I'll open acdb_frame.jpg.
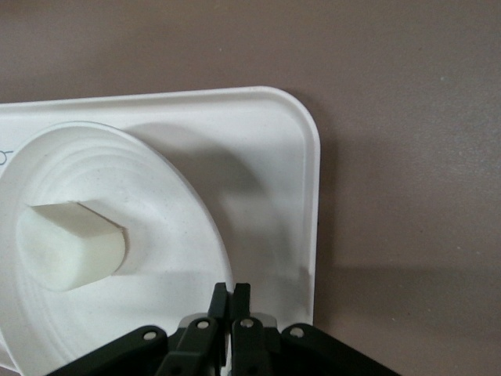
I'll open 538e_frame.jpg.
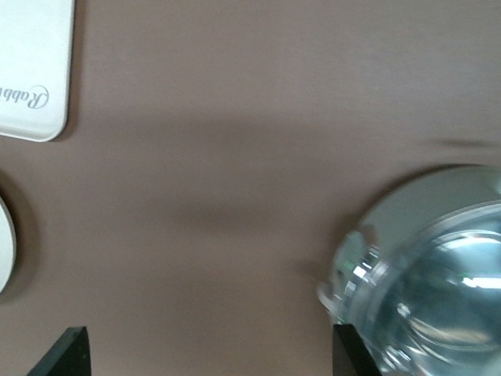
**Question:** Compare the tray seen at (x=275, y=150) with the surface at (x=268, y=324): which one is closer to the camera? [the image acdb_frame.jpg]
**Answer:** the surface at (x=268, y=324)

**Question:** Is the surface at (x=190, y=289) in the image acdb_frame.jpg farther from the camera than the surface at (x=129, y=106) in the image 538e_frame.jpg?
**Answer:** no

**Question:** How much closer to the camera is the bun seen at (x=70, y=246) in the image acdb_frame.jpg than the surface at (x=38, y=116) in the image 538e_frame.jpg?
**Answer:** 29.7 cm

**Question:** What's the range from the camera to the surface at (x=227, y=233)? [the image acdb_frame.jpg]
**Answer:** approximately 19.3 cm

